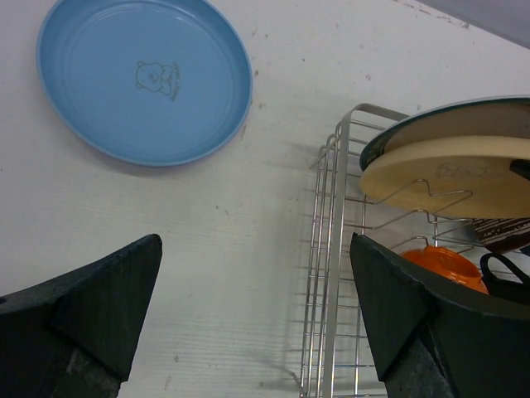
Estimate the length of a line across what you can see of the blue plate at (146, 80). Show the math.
True span ≈ 19.6 cm
Edges: (41, 83), (251, 83)
Span in pixels = 251 - 41 = 210 px
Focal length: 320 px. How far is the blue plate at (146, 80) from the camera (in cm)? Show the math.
Depth = focal length × true span / span in pixels = 320 × 19.6 / 210 = 29.9 cm
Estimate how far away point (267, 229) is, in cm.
36.0
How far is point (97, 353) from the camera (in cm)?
9.3
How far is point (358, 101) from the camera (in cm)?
43.0
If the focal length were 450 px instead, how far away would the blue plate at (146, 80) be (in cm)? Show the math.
Depth = focal length × true span / span in pixels = 450 × 19.6 / 210 = 42.0 cm
